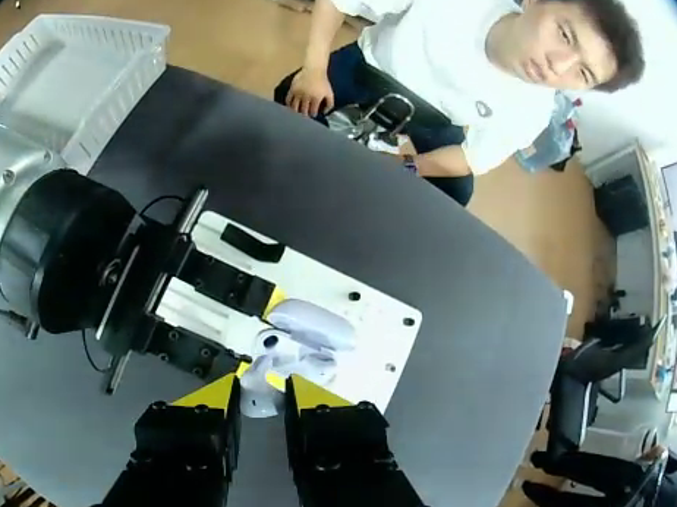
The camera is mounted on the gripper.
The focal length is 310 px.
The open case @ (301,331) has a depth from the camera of one hundred fifty-two millimetres.
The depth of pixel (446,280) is four hundred nineteen millimetres.
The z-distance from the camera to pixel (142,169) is three hundred twenty-one millimetres.
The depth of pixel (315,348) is one hundred fifty-seven millimetres.
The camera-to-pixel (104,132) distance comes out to two hundred ninety-one millimetres.
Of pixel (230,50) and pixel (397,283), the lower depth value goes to pixel (397,283).
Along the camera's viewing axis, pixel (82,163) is two hundred seventy-five millimetres out.
